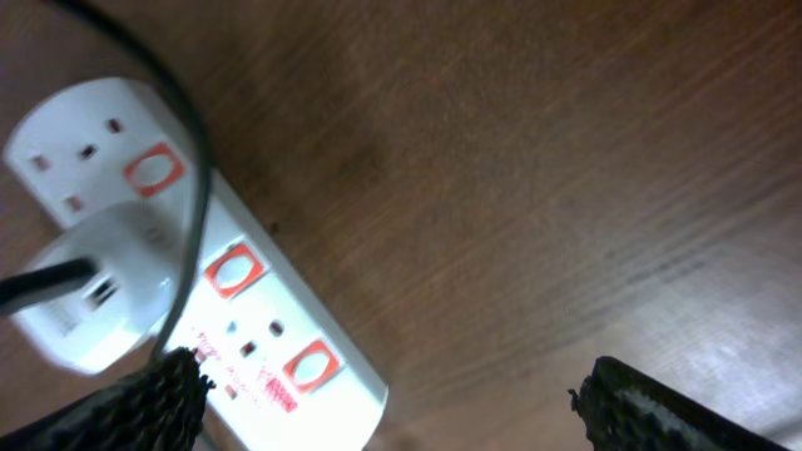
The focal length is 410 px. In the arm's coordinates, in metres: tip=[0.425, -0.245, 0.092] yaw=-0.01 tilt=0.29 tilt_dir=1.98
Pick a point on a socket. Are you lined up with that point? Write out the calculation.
Socket: at (270, 318)
Spot straight below the gripper: (424, 264)
Offset right in the image ≈ -0.066 m
Offset up in the image ≈ -0.021 m
Image right, in the arm's axes = (cos(yaw), sin(yaw)) = (cos(-0.01), sin(-0.01)) = (1.000, -0.010)
Image up, in the arm's axes = (-sin(yaw), cos(yaw)) = (0.010, 1.000)
Move = offset right · image right + offset up · image up = -0.066 · (1.000, -0.010) + (-0.021) · (0.010, 1.000) = (-0.066, -0.020) m
Target = tip + move = (0.425, -0.245) + (-0.066, -0.020) = (0.359, -0.265) m
Distance to move = √((-0.066)² + (-0.020)²) = 0.069 m
Lined up (within 0.02 m)? 0.069 ≥ 0.02, so no
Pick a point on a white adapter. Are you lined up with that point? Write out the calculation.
White adapter: at (107, 288)
Spot straight below the gripper: (424, 264)
Offset right in the image ≈ -0.112 m
Offset up in the image ≈ 0.002 m
Image right, in the arm's axes = (cos(yaw), sin(yaw)) = (cos(-0.01), sin(-0.01)) = (1.000, -0.010)
Image up, in the arm's axes = (-sin(yaw), cos(yaw)) = (0.010, 1.000)
Move = offset right · image right + offset up · image up = -0.112 · (1.000, -0.010) + 0.002 · (0.010, 1.000) = (-0.112, 0.003) m
Target = tip + move = (0.425, -0.245) + (-0.112, 0.003) = (0.313, -0.242) m
Distance to move = √((-0.112)² + 0.003²) = 0.112 m
Lined up (within 0.02 m)? 0.112 ≥ 0.02, so no
